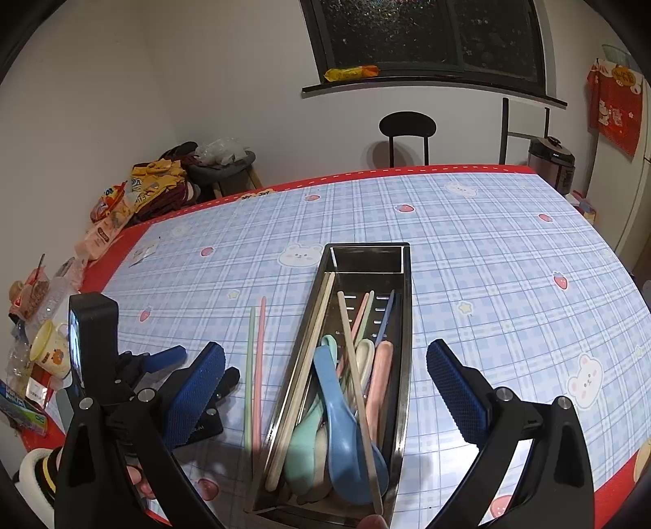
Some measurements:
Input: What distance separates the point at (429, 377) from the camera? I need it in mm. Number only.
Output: 197
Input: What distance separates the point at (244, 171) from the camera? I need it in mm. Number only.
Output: 1151
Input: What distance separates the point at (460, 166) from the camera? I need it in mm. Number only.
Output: 483
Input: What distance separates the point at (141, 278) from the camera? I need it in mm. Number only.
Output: 414
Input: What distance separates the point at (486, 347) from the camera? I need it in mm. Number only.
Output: 199
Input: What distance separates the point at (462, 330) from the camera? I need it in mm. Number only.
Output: 221
